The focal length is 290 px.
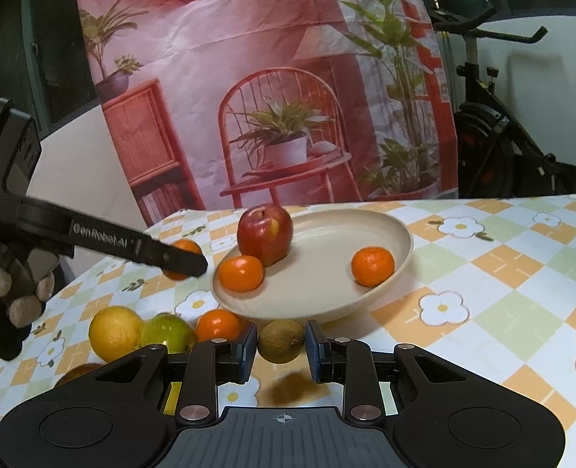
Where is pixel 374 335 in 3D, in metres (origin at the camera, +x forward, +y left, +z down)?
(0.191, -0.062, 0.071)

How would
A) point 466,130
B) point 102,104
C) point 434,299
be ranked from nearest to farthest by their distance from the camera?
1. point 434,299
2. point 102,104
3. point 466,130

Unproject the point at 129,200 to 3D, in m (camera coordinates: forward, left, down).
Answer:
(1.144, 0.697, -0.159)

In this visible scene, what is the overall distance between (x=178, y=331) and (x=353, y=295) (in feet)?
0.464

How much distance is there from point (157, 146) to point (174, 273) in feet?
2.526

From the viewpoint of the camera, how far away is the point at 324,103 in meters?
0.904

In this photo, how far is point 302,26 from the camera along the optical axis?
789 millimetres

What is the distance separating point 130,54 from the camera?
0.698m

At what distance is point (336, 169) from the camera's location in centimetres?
99.3

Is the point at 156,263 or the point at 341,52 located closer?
the point at 156,263

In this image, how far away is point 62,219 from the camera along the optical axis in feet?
0.401

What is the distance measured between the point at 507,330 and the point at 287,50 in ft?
3.117

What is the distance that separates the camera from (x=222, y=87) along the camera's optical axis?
81.5 centimetres

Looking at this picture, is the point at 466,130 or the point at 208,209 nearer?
the point at 208,209

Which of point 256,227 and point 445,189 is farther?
point 445,189

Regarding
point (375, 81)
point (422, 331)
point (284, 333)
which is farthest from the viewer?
point (375, 81)

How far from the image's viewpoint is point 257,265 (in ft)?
0.916

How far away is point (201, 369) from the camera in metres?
0.074

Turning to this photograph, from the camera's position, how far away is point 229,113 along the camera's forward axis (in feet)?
2.786

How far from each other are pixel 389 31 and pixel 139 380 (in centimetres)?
119.5

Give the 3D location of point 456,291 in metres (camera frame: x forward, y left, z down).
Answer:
(0.203, -0.136, 0.043)

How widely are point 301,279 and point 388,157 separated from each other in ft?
2.918

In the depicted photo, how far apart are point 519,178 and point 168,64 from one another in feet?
4.355
